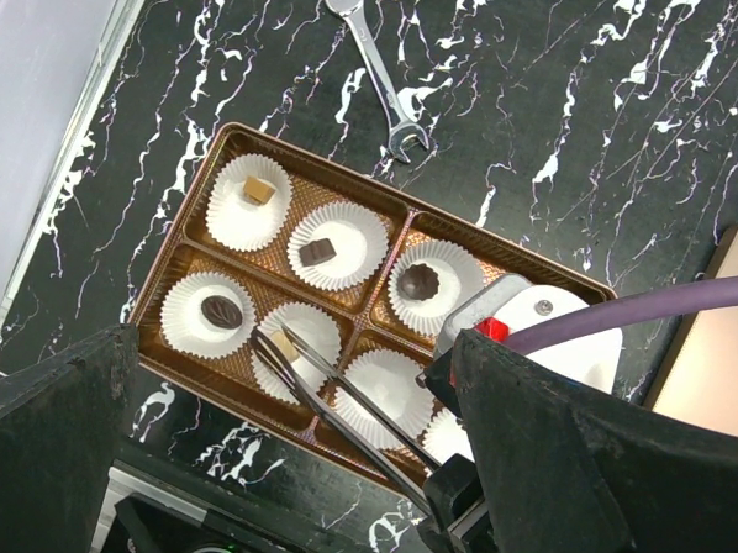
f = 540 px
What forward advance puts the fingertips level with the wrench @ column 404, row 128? Something like 29.8 centimetres.
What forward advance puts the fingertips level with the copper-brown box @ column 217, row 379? Something like 12.4 centimetres.
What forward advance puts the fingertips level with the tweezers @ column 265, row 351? Something like 14.2 centimetres.
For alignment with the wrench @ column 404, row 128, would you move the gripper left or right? Right, no doubt.
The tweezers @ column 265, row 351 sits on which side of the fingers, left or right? left
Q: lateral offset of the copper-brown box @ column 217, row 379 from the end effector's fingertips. Best guess: 6.3 centimetres to the left.
